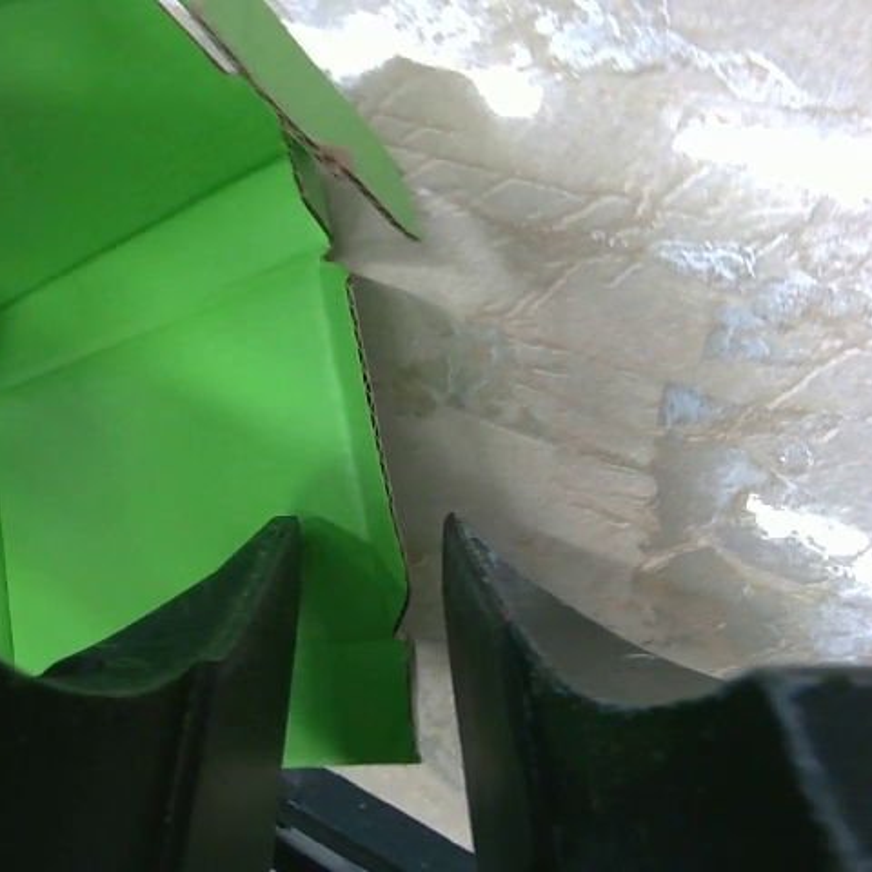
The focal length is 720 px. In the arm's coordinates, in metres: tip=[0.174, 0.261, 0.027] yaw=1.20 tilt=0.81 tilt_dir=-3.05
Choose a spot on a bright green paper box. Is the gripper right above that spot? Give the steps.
Bright green paper box: at (55, 213)
Going straight down, the gripper lands at: (371, 532)
Offset right in the image ≈ -0.078 m
Offset up in the image ≈ 0.069 m
Image right, in the arm's axes = (cos(yaw), sin(yaw)) = (cos(1.20), sin(1.20)) = (0.362, 0.932)
Image up, in the arm's axes = (-sin(yaw), cos(yaw)) = (-0.932, 0.362)
Move = offset right * image right + offset up * image up = -0.078 * (0.362, 0.932) + 0.069 * (-0.932, 0.362) = (-0.093, -0.048) m
Goal = tip + move = (0.174, 0.261) + (-0.093, -0.048) = (0.081, 0.213) m
Distance to move = sqrt((-0.093)^2 + (-0.048)^2) = 0.105 m
Lined up (within 0.02 m)? 0.105 >= 0.02, so no
